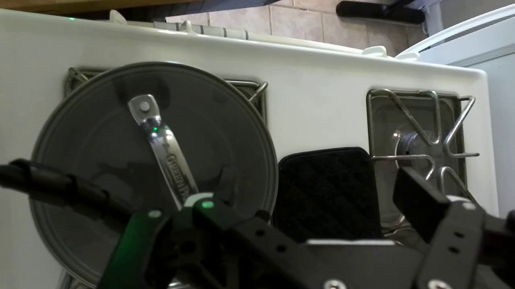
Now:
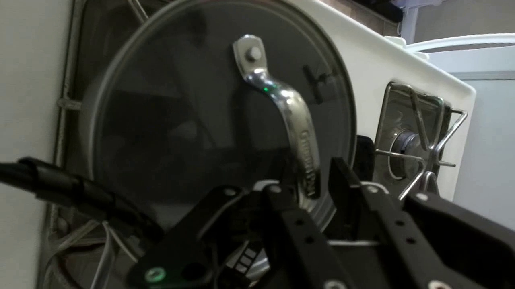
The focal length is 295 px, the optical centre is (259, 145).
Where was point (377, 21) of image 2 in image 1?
[398, 28]
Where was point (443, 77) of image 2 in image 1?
[436, 69]
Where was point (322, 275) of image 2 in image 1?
on the gripper
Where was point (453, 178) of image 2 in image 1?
[488, 167]
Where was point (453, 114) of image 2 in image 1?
[462, 103]
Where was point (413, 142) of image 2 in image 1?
[415, 140]
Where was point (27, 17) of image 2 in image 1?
[39, 123]
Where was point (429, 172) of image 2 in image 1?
[443, 168]
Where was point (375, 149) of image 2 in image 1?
[371, 156]
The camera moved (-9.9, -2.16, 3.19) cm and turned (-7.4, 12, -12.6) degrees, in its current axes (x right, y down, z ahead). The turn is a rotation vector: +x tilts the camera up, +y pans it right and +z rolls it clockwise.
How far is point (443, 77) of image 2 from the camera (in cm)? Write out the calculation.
Same point in image 1: (436, 69)
Lens distortion: small
Without the rotation = (436, 69) rotated by (7.4, -12, 12.6) degrees = (380, 69)
Parallax in x = 380 - 443 = -63 px
Pixels from centre = 380 - 259 = 121 px
Depth = (focal length · move right - pixels from centre · move ahead) / parallax = (295 · (-9.9) - 121 · 3.19) / (-63) = (-2920.5 - 385.99) / (-63) = -3306.49 / (-63) = 52.5 cm
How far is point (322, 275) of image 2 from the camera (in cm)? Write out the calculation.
Same point in image 1: it moves with the camera, so can't triangulate
Depth by eye ≈ 7.2 cm
